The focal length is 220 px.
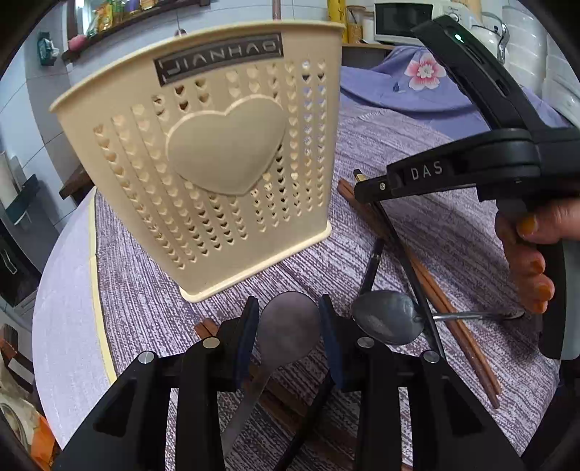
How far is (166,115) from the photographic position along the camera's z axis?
0.219 ft

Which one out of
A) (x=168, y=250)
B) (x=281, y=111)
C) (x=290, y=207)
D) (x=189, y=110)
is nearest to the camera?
(x=189, y=110)

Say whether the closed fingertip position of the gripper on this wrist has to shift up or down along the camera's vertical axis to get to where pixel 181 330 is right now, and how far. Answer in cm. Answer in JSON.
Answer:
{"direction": "down", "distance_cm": 2.7}

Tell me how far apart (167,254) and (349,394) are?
0.132 m

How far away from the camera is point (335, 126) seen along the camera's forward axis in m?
0.114

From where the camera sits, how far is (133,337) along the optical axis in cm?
13.1

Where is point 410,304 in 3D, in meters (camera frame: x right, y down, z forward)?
(0.081, 0.041, 0.130)

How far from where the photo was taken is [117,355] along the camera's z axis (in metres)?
0.119

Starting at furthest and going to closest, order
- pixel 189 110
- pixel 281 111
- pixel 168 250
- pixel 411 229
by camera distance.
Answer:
pixel 411 229 > pixel 168 250 > pixel 281 111 > pixel 189 110

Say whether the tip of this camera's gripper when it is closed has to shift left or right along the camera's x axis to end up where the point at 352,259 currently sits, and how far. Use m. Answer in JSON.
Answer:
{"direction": "right", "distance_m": 0.047}

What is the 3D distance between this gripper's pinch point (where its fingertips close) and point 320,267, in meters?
0.043

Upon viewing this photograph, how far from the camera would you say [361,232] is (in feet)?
0.591

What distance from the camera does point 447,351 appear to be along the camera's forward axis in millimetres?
105

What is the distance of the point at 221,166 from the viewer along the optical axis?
0.314ft

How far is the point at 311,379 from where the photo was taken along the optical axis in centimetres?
11.1

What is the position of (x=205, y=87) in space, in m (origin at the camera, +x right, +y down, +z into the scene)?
(-0.033, -0.062, 0.067)

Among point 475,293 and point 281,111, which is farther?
point 475,293

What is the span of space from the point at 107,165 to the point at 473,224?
11.38 inches

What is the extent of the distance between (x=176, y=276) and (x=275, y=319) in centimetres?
7.0

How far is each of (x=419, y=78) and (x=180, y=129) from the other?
0.811 metres

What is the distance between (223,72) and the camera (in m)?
0.066

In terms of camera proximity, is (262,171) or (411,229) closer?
(262,171)

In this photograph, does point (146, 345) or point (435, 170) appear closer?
point (435, 170)

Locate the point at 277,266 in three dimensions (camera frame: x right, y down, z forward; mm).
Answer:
(-9, 17, 166)

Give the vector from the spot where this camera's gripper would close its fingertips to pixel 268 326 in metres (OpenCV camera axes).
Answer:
(-0.012, 0.010, -0.016)

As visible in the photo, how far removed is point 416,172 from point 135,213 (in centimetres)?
13.7

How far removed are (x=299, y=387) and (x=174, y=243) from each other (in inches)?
4.26
